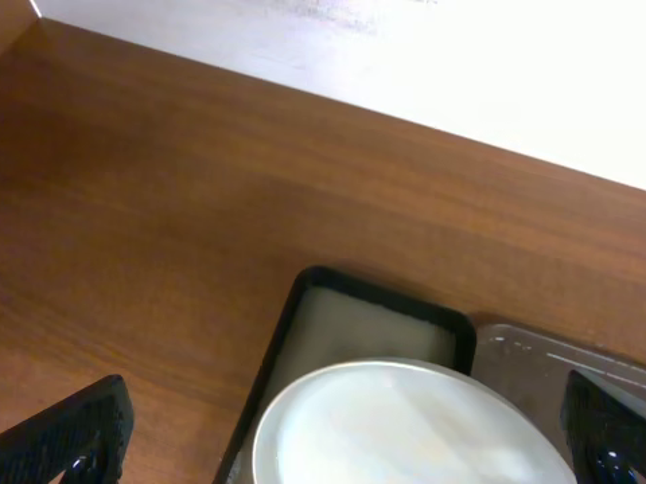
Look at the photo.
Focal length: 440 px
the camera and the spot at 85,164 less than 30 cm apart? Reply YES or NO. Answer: NO.
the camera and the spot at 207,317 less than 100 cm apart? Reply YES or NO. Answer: YES.
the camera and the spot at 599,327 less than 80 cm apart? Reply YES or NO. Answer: YES.
